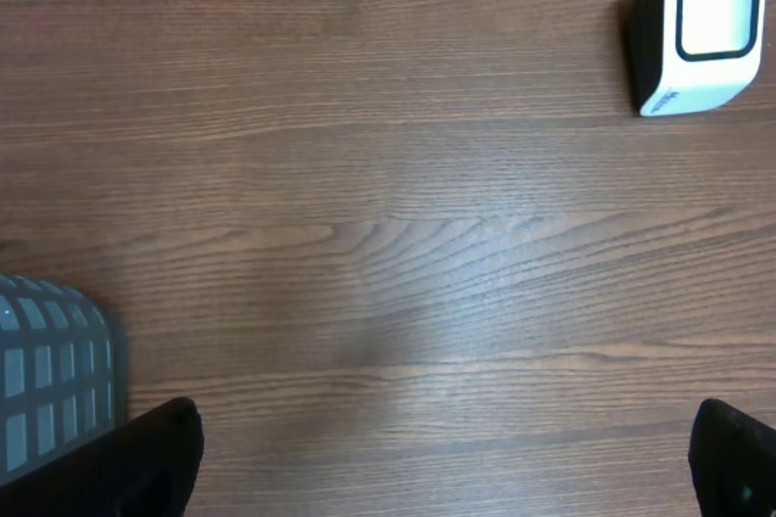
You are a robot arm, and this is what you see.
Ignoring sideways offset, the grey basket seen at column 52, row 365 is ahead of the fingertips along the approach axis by 6.0 inches.
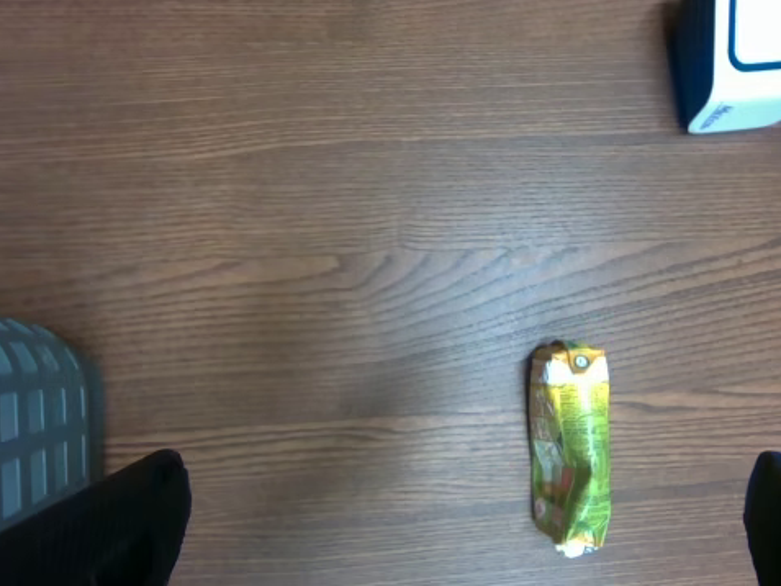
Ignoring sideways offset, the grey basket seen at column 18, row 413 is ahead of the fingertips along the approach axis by 6.0 inches.
